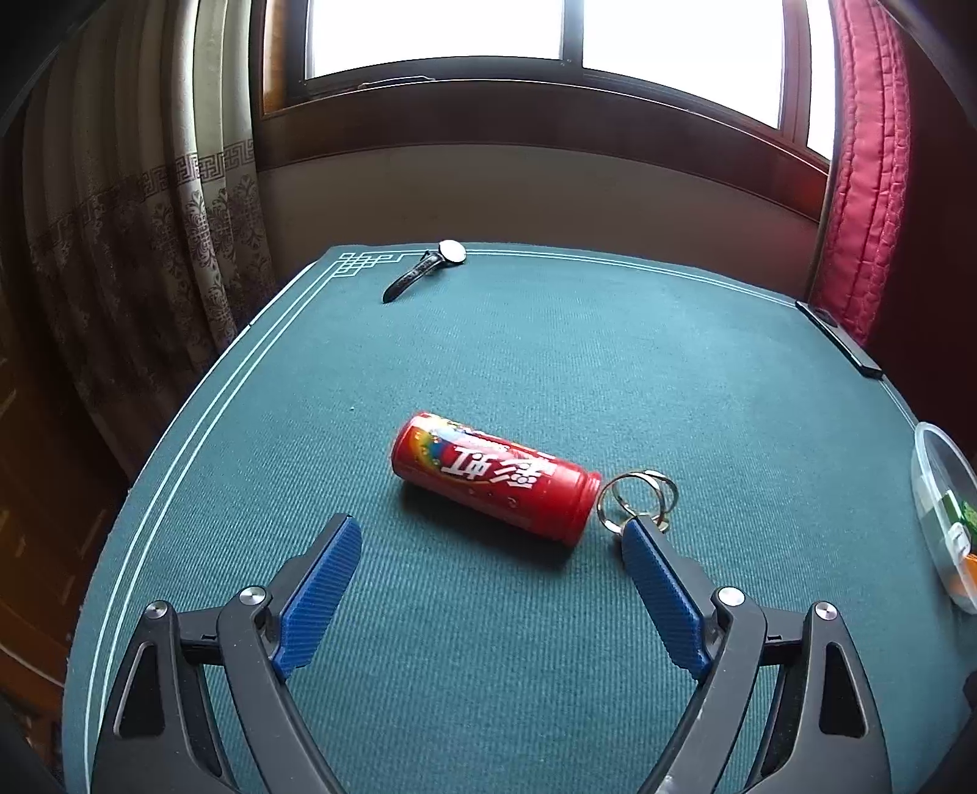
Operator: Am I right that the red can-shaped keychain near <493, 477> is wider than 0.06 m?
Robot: no
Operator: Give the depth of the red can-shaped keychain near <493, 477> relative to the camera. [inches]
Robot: about 5.9 in
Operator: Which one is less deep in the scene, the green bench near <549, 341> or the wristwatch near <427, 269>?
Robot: the green bench
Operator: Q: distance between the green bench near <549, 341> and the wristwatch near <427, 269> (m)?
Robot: about 0.145 m
